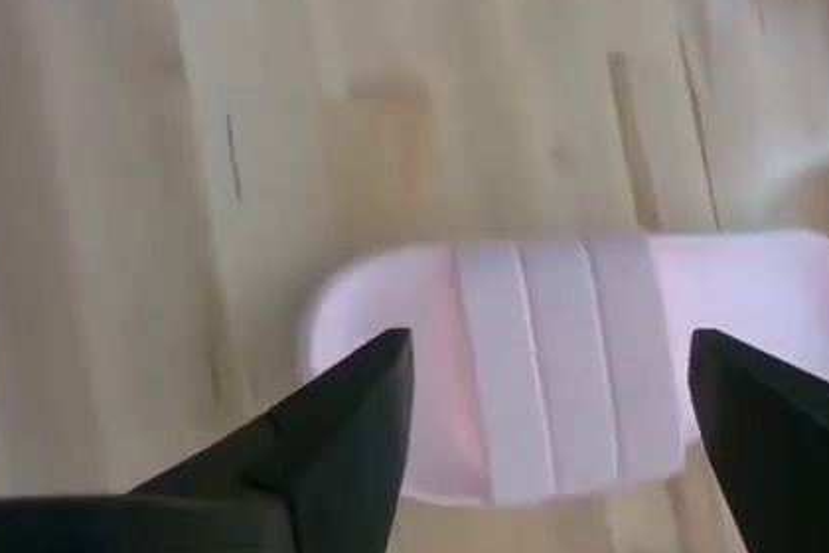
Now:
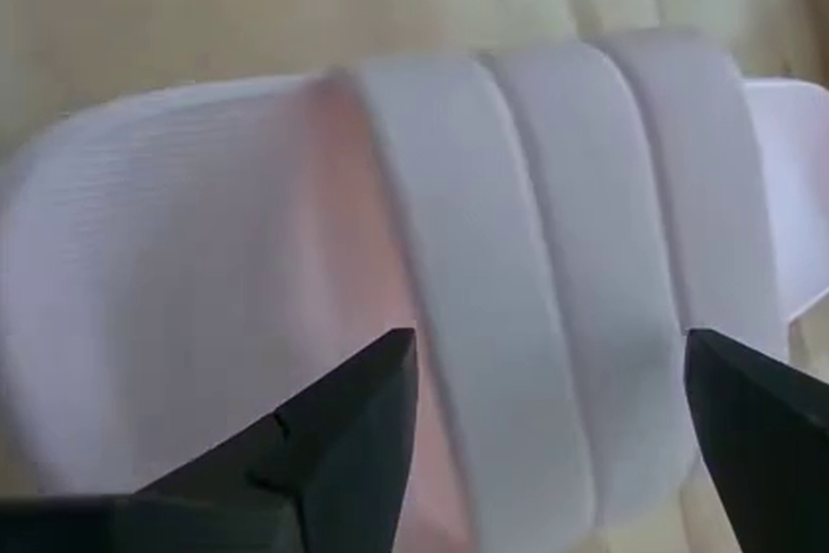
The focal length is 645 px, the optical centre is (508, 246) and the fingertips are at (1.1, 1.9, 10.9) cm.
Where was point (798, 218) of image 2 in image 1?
[811, 329]
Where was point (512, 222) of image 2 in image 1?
[520, 330]
